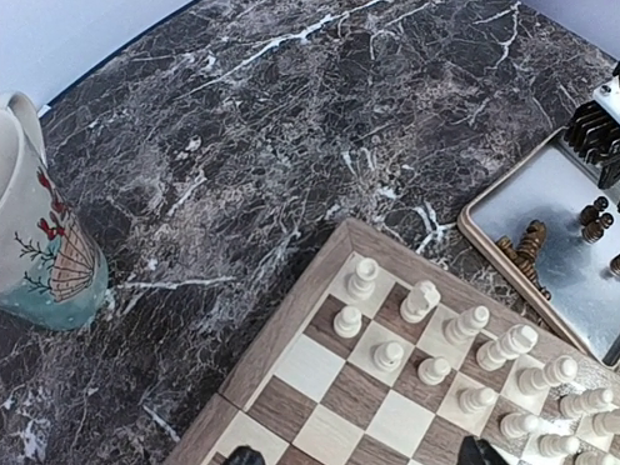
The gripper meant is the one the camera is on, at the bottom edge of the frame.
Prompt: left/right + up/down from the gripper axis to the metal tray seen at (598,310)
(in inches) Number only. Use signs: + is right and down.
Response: (+7.5, +3.4)

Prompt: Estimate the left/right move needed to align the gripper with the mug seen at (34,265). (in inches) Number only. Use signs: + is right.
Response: -6.6

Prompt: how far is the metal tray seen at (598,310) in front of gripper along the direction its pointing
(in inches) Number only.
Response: 7.4

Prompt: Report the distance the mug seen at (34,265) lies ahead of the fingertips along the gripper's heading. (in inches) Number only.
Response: 3.8

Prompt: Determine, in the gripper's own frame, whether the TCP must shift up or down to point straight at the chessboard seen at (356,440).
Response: down

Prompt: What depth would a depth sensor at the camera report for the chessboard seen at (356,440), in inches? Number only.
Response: 8.7

